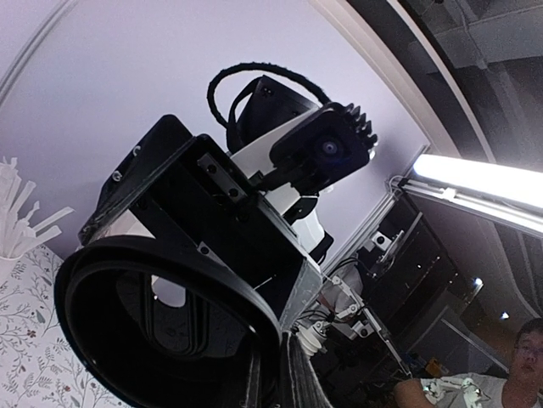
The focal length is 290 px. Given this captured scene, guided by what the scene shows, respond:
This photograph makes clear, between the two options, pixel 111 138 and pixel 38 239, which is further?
pixel 111 138

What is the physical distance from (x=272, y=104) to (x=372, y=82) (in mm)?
657

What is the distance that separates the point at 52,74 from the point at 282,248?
0.75m

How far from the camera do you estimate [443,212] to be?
3734mm

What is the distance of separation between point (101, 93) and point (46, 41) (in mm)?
242

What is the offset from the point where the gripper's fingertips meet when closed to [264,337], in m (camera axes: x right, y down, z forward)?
(-0.002, -0.011, -0.013)

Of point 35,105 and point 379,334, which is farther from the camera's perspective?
point 379,334

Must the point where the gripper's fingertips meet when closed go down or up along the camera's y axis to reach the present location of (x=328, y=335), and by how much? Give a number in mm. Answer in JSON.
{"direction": "down", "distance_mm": 375}

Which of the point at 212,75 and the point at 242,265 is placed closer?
the point at 242,265

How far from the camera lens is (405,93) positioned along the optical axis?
2260 millimetres

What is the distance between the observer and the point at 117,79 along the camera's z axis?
59.0cm

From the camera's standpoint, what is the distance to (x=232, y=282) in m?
0.07

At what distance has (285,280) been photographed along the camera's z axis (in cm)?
17.2

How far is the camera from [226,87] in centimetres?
64.0

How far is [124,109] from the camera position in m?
0.61

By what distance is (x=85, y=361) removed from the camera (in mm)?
93

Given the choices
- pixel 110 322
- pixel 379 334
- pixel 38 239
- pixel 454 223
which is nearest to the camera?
pixel 110 322

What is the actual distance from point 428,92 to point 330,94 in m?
2.20

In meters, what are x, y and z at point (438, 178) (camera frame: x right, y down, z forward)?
(0.421, -0.052, 0.637)

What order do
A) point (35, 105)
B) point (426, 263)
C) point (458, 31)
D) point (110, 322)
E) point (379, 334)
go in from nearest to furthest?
1. point (110, 322)
2. point (35, 105)
3. point (379, 334)
4. point (458, 31)
5. point (426, 263)

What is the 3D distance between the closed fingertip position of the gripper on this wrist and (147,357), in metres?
0.06

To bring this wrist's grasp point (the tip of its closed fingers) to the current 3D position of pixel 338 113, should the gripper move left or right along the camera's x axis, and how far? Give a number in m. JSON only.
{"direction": "right", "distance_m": 0.033}

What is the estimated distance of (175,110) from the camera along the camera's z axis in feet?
2.10

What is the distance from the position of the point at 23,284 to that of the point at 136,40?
0.60 m

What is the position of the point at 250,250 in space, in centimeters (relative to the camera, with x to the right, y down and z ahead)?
(-1.2, 3.2, 18.1)

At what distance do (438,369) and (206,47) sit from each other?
3.90 meters

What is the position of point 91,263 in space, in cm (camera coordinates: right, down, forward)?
(-5.7, 2.0, 7.9)
